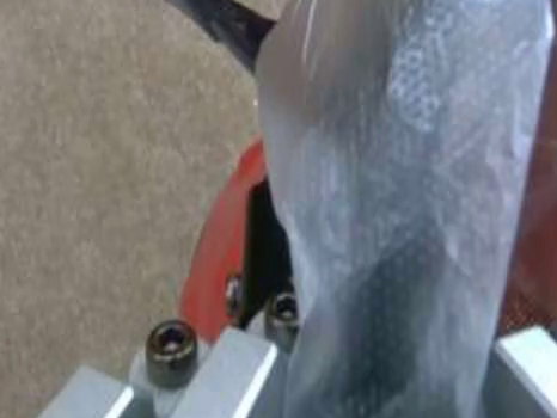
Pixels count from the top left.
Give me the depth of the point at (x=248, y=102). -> 0.615 m
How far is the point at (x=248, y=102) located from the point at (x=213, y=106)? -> 0.039 m
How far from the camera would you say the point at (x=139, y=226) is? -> 0.515 m
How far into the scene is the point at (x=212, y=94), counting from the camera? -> 0.601 m
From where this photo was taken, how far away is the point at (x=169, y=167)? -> 0.550 m
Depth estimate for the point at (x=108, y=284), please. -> 0.486 m
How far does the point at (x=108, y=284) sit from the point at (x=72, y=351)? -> 0.051 m
